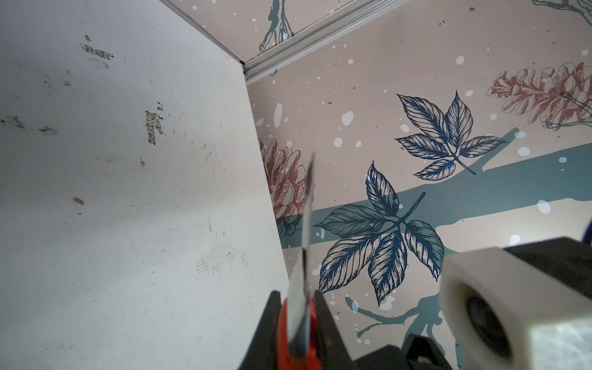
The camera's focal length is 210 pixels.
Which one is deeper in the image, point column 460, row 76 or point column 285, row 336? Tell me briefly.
It would be point column 460, row 76.
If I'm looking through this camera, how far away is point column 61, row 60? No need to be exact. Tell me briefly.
Somewhere near 0.21 meters.
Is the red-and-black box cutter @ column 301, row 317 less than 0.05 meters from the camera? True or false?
false
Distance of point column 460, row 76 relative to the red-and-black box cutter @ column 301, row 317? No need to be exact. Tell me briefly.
The distance is about 0.56 meters.
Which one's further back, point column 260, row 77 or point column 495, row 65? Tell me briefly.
Point column 260, row 77 is deeper.
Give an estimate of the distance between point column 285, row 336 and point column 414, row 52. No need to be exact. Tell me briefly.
About 0.58 meters, straight-line.
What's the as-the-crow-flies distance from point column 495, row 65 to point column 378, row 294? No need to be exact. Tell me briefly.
roughly 0.53 meters
